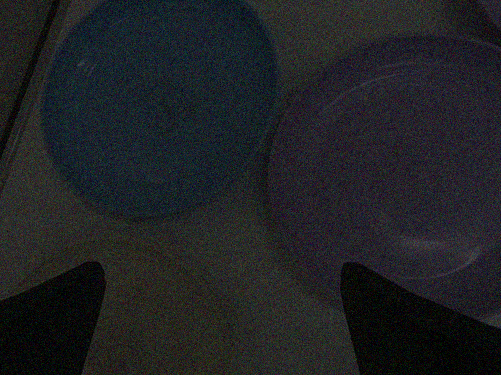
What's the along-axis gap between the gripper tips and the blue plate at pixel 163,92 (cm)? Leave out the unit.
21.8
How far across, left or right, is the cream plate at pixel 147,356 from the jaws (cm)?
left by 6.7
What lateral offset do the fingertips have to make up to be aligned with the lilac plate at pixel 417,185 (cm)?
right by 12.9
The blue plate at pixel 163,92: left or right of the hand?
left
